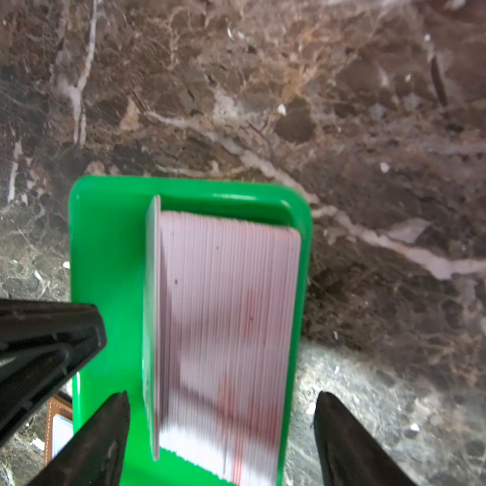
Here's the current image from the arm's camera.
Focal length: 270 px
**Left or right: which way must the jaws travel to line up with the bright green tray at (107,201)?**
Left.

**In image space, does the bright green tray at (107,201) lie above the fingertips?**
Yes.

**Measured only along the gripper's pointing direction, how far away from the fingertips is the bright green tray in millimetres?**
Approximately 46mm.

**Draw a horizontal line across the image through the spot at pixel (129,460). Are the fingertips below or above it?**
Above.

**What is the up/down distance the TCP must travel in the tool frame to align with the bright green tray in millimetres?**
55mm up.

